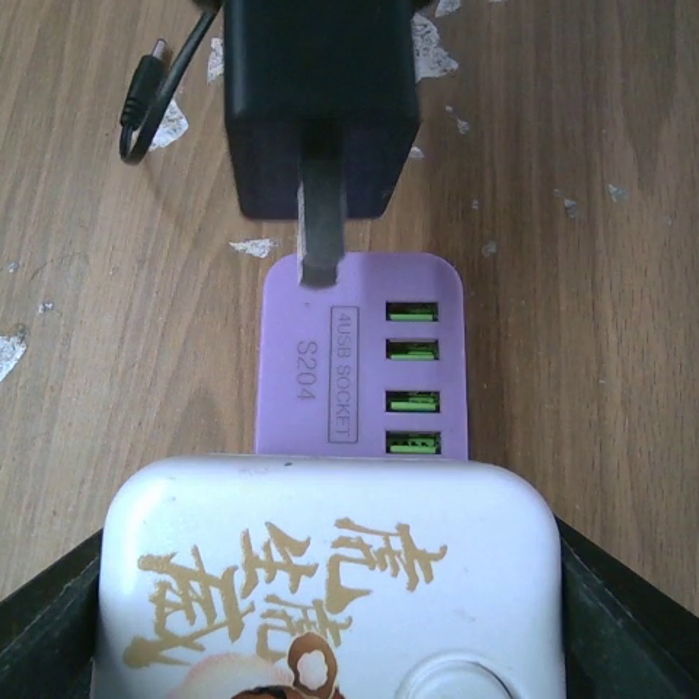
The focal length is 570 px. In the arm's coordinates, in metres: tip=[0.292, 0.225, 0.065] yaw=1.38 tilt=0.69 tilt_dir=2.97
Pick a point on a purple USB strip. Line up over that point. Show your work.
Purple USB strip: at (326, 377)
Where the gripper would land: (326, 547)
Error right in the image ≈ -0.001 m
Error up in the image ≈ 0.035 m
Image right, in the arm's axes = (cos(yaw), sin(yaw)) = (cos(1.38), sin(1.38)) = (0.190, 0.982)
Image up, in the arm's axes = (-sin(yaw), cos(yaw)) = (-0.982, 0.190)
Move = error right × image right + error up × image up = -0.001 × (0.190, 0.982) + 0.035 × (-0.982, 0.190) = (-0.035, 0.006) m
New position = tip + move = (0.292, 0.225) + (-0.035, 0.006) = (0.257, 0.231) m
Length of the move = √((-0.035)² + 0.006²) = 0.036 m
Lined up before the move (within 0.02 m)? 0.036 ≥ 0.02, so no
